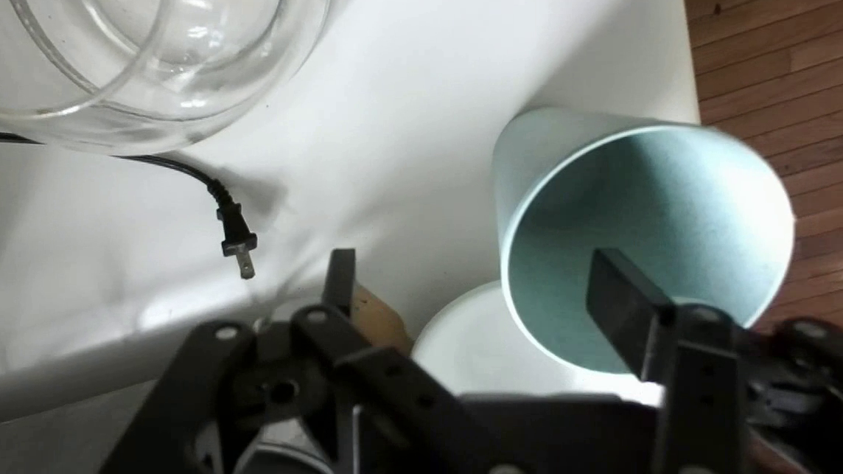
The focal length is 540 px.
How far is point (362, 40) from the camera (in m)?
0.274
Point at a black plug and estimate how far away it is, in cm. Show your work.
Pixel: (239, 244)
Edges: (233, 201), (244, 279)
Span in pixels = √((244 - 233)² + (279 - 201)²) = 79 px
Actual span ≈ 4.2 cm
Distance from the camera = focal length × actual span / span in pixels = 540 × 4.2 / 79 = 28.7 cm
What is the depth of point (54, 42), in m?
0.283
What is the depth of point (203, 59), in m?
0.281
